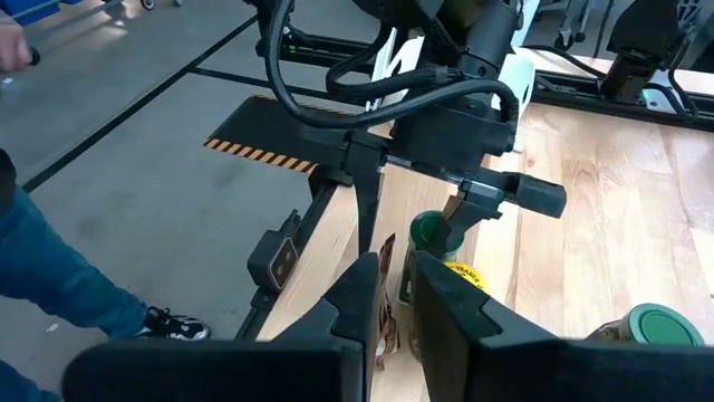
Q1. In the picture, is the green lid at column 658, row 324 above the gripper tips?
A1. no

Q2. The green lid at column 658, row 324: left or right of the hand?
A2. right

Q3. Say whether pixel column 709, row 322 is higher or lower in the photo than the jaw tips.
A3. lower

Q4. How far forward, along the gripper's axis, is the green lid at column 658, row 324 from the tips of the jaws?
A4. 10.2 centimetres

